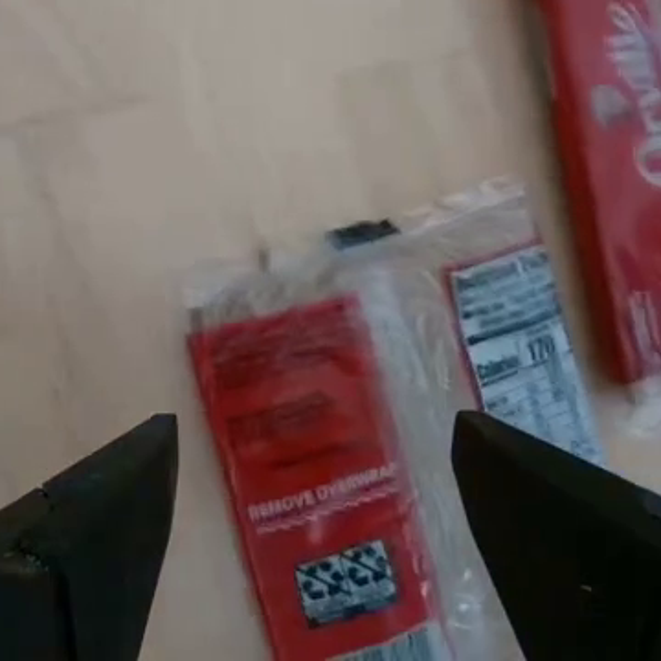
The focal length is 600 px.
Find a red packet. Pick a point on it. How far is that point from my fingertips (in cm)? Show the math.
Where the fingertips would meet: at (314, 434), depth ≈ 10.9 cm
Red packet: at (300, 421), depth ≈ 13.6 cm
Ahead = object depth - fingertip depth = 13.6 - 10.9 = 2.7 cm
Right of the fingertips ≈ -0.1 cm
Down from the fingertips ≈ 0.2 cm
Total distance = √(ahead² + right² + down²) = √(2.7² + (-0.1)² + 0.2²) = 2.7 cm
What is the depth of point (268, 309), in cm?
14.1
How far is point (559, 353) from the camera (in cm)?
16.1
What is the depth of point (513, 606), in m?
0.086
